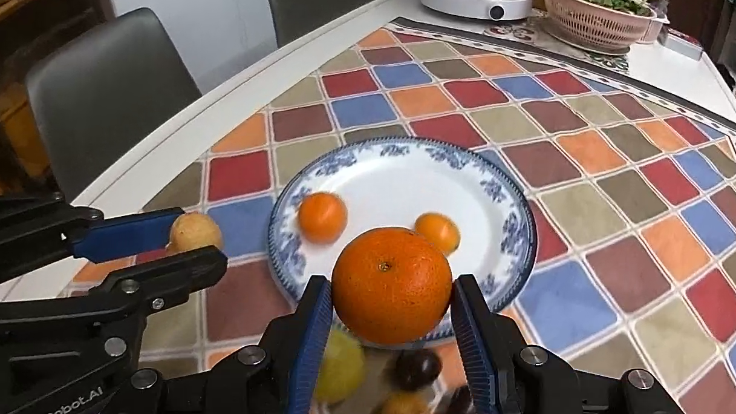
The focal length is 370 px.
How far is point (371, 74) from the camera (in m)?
0.513
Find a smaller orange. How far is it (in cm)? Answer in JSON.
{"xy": [438, 228], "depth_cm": 27.1}
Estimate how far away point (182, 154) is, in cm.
38.9
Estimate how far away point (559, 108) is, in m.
0.449
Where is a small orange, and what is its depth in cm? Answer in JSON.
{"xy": [323, 215], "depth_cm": 27.9}
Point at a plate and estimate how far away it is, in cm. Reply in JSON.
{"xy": [387, 181], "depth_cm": 34.5}
